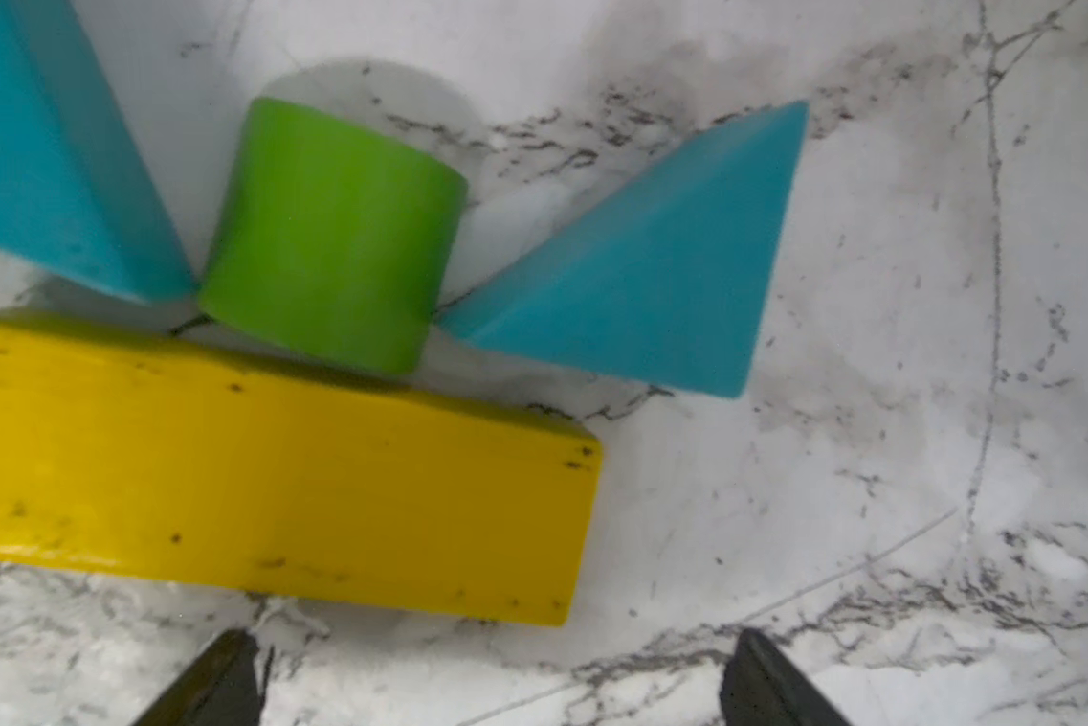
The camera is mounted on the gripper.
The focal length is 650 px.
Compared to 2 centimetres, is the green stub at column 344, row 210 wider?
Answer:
yep
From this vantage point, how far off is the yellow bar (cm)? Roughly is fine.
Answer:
around 8 centimetres
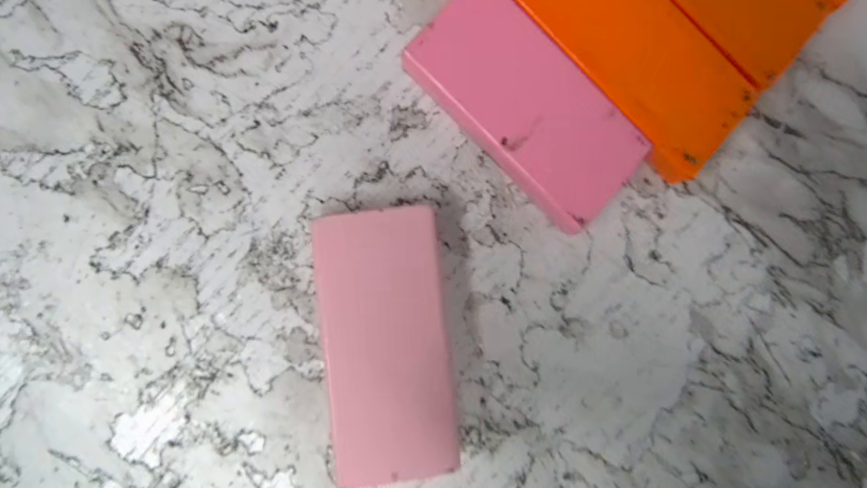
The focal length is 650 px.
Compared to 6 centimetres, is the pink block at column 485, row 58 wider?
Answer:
nope
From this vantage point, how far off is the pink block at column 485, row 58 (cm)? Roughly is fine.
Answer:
around 16 centimetres
